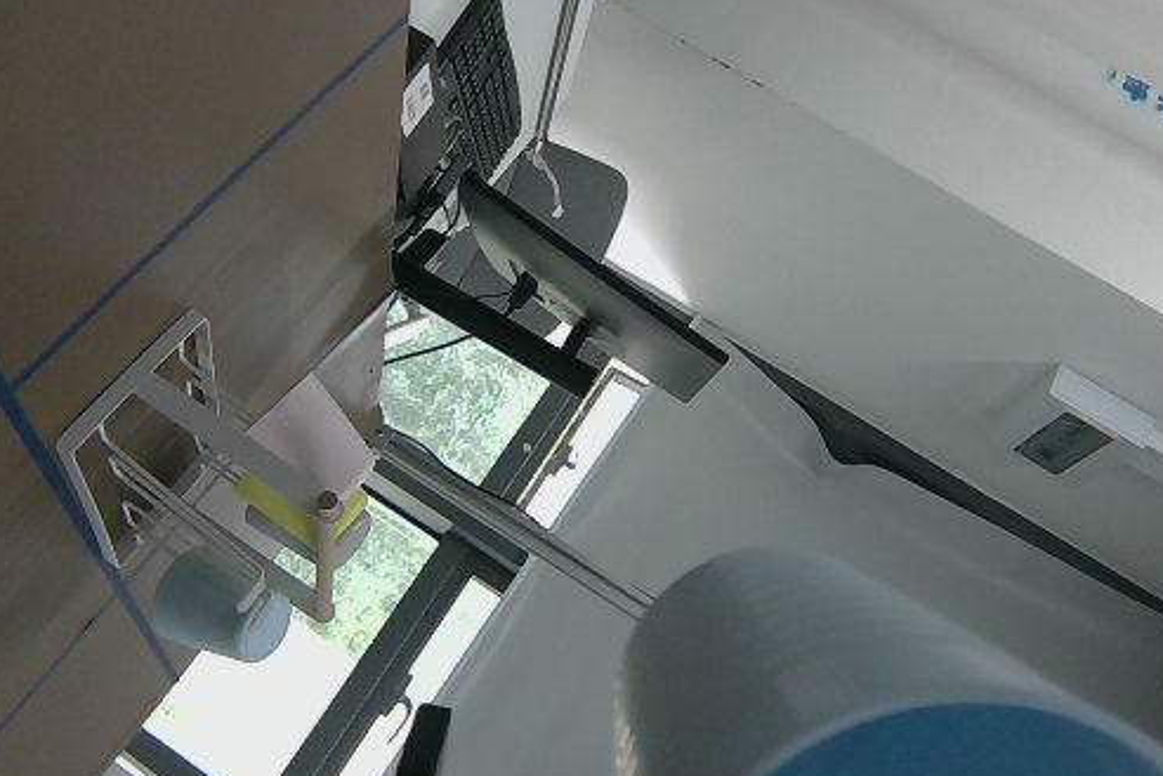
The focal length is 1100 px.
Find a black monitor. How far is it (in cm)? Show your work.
Location: (607, 312)
Opposite edges: (475, 236), (697, 388)
Size in pixels = sqrt((697 - 475)^2 + (388 - 236)^2) = 269 px
True size ≈ 30.9 cm
Distance from the camera = focal length * true size / size in pixels = 1100 * 30.9 / 269 = 126.4 cm
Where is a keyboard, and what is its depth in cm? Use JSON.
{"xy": [475, 64], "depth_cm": 130.6}
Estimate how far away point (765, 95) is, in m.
2.400
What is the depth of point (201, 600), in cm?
76.8
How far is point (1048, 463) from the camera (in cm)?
266.8
